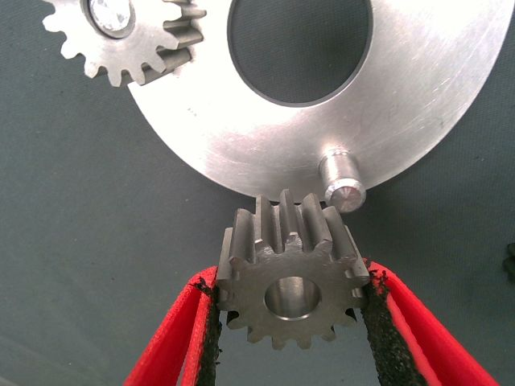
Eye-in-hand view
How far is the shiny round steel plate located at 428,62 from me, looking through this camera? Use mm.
about 108 millimetres

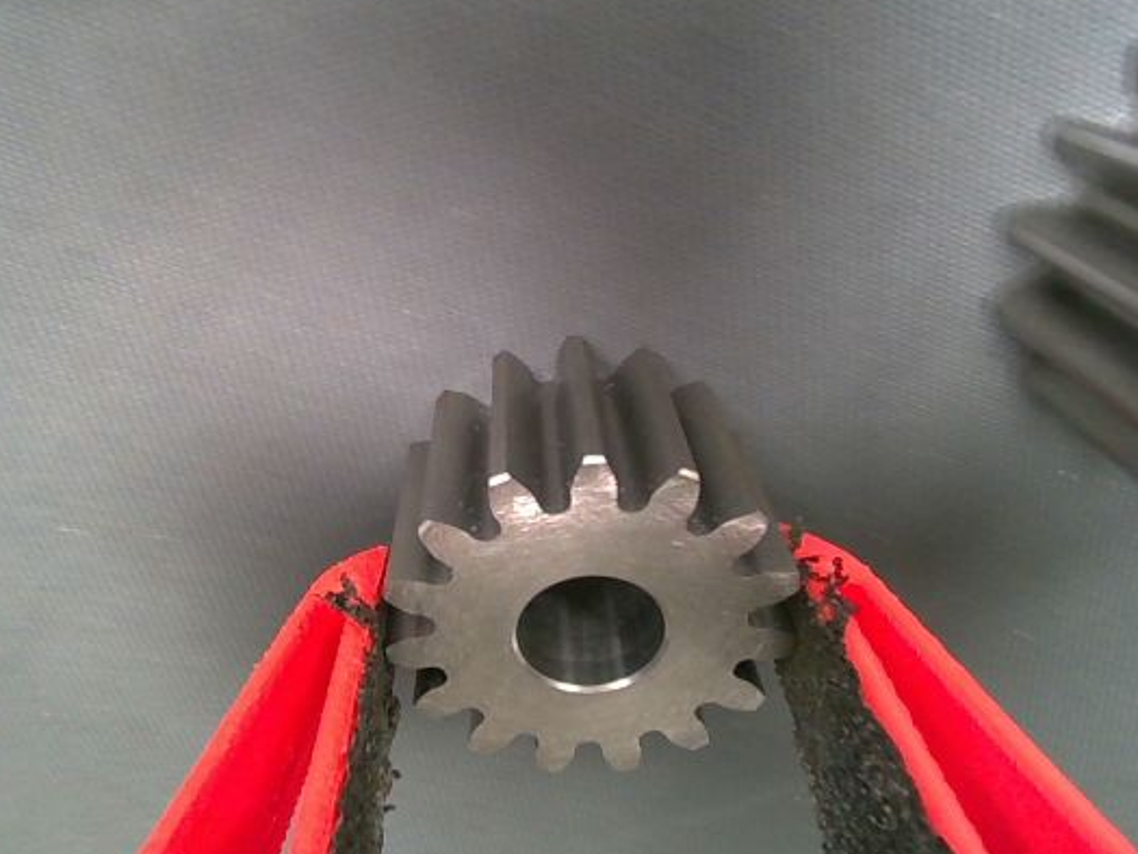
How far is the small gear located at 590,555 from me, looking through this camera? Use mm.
about 76 millimetres

